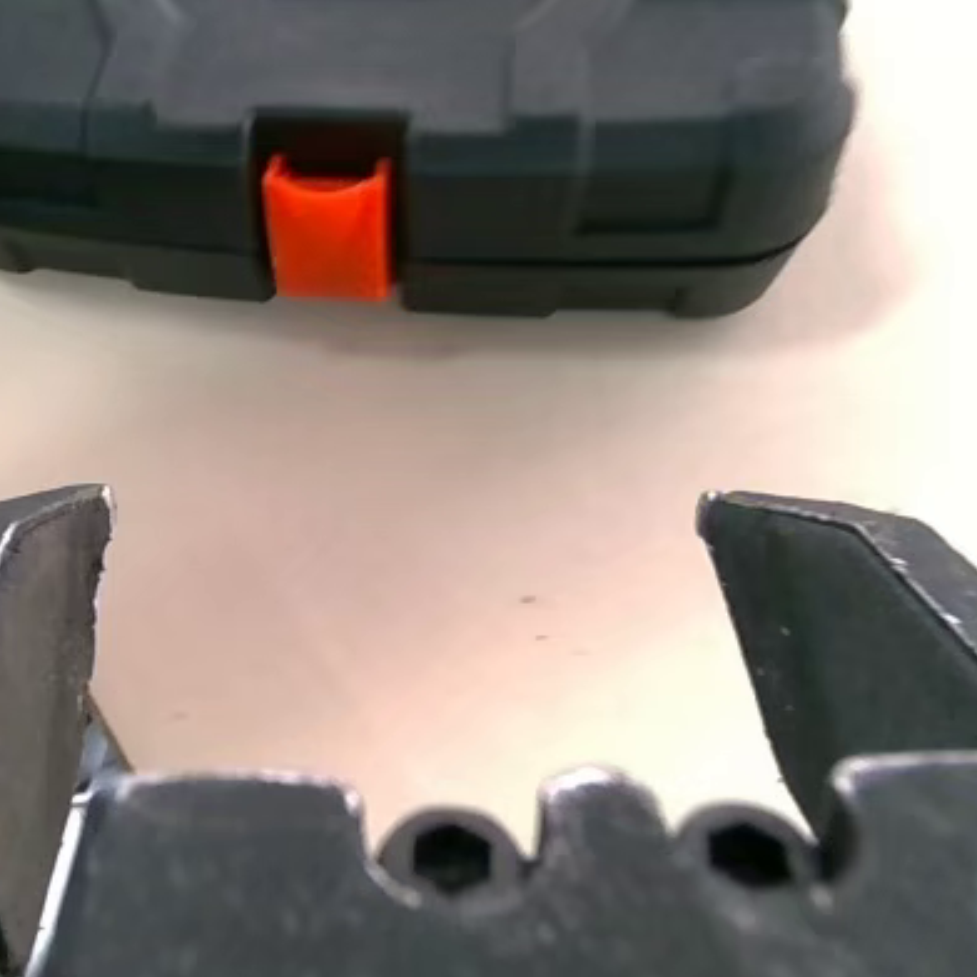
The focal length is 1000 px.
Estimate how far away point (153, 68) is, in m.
0.231
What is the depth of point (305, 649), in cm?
22.1
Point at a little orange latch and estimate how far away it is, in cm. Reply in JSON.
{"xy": [325, 220], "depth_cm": 22.7}
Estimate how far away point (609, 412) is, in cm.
24.0
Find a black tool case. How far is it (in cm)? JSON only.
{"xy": [591, 95], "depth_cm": 21.6}
